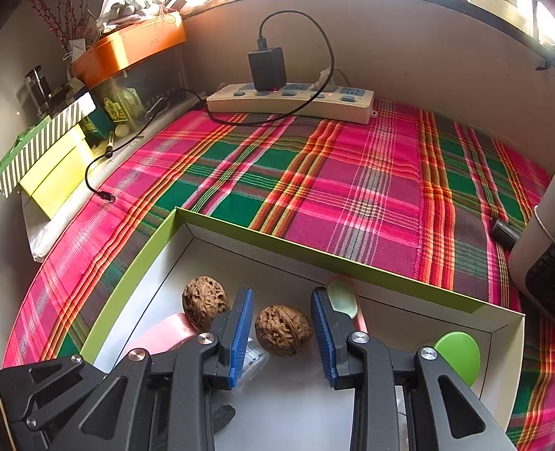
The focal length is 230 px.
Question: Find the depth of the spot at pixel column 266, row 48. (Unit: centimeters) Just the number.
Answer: 27.1

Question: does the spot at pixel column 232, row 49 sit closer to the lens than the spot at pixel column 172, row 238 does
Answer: no

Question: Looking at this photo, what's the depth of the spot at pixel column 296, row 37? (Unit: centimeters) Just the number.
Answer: 29.8

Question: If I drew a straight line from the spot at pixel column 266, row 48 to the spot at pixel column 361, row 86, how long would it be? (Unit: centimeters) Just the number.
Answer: 16.7

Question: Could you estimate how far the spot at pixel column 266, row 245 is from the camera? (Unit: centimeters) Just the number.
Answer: 13.5

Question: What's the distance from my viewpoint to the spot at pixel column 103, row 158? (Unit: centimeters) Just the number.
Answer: 34.2

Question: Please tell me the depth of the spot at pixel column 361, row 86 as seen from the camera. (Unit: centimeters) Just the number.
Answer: 32.3

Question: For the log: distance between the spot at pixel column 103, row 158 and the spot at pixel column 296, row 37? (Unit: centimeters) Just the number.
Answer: 41.2

